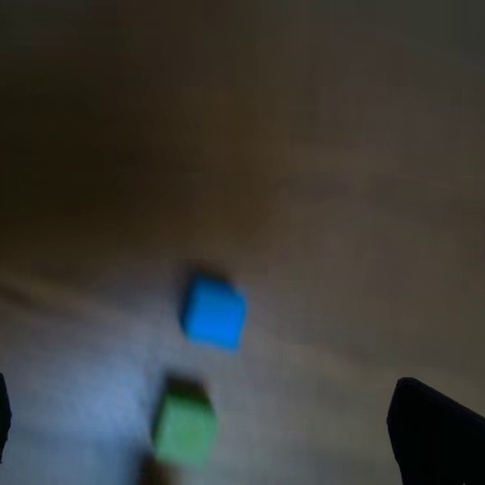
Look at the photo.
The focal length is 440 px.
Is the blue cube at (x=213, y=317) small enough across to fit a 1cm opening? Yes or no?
No
